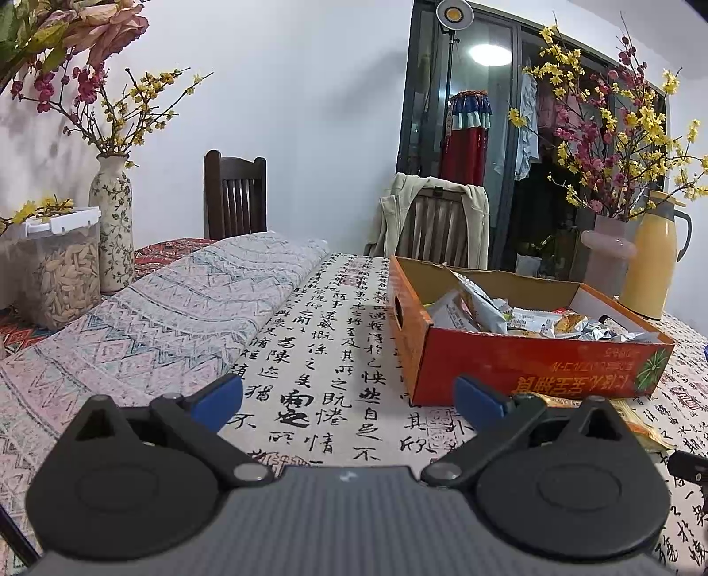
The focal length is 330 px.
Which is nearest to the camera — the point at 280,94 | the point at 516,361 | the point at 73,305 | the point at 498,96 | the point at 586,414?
the point at 586,414

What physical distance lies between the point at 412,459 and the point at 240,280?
34.4cm

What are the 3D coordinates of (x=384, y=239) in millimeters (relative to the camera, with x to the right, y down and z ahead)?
(157, -244, 1456)

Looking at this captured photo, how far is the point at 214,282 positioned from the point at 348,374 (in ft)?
0.804

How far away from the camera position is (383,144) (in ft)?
6.108

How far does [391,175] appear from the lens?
6.341 feet

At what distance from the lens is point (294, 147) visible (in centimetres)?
154.9

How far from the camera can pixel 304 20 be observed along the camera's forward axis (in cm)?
127.3

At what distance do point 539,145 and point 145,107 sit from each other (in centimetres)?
302.4

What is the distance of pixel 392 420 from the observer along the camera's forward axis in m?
0.233

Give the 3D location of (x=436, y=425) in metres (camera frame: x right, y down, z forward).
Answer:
(0.066, 0.099, 0.230)

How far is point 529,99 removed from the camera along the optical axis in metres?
2.083

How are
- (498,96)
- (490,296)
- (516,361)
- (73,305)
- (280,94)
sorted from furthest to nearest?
(498,96)
(280,94)
(490,296)
(73,305)
(516,361)

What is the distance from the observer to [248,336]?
0.300 meters

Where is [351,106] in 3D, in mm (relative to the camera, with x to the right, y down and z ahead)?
(16, -1105, 1730)

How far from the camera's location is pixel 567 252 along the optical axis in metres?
3.195

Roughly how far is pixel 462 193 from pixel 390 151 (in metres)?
0.705

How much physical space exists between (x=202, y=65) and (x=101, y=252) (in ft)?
2.051

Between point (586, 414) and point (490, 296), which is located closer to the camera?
point (586, 414)

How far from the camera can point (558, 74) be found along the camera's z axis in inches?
20.16

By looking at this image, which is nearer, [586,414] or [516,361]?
[586,414]

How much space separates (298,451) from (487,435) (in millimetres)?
153

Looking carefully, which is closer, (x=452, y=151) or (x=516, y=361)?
(x=516, y=361)
